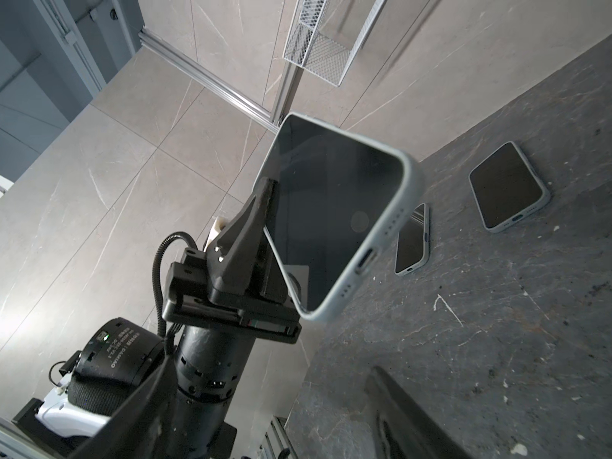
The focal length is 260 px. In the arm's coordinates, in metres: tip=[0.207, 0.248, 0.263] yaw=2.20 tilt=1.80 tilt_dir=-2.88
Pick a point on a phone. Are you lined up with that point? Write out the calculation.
Phone: pixel (510, 192)
Where the gripper would land if it went straight down: below the picture
Offset right in the picture ≈ 0.257 m
Offset up in the picture ≈ 0.258 m
Picture right, in the arm's axes = (cos(yaw), sin(yaw)) = (cos(2.20), sin(2.20)) = (-0.589, 0.808)
Picture up, in the arm's axes = (-sin(yaw), cos(yaw)) = (-0.808, -0.589)
Move = offset right * picture right + offset up * picture up = 0.257 * (-0.589, 0.808) + 0.258 * (-0.808, -0.589) = (-0.360, 0.056) m
Goal = tip + move = (0.207, 0.248) + (-0.360, 0.056) = (-0.153, 0.304) m
Length of the move = sqrt((-0.360)^2 + 0.056^2) = 0.364 m
Lined up (within 0.02 m)? 0.364 >= 0.02, so no
